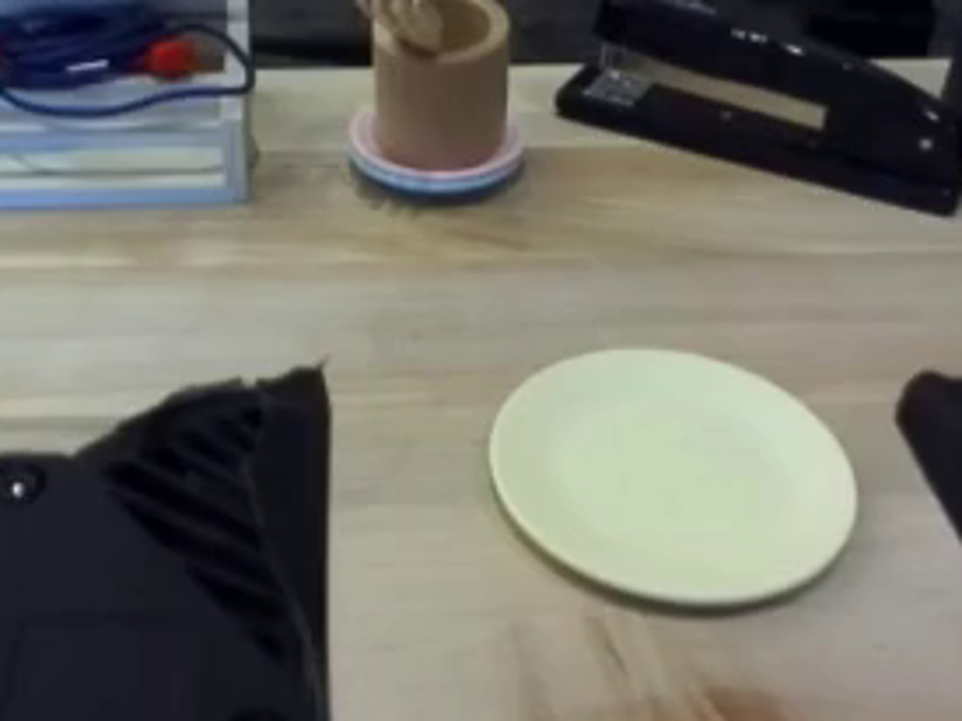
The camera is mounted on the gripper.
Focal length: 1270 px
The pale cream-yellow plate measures 11.6 centimetres across.
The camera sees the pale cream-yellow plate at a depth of 41.7 centimetres.
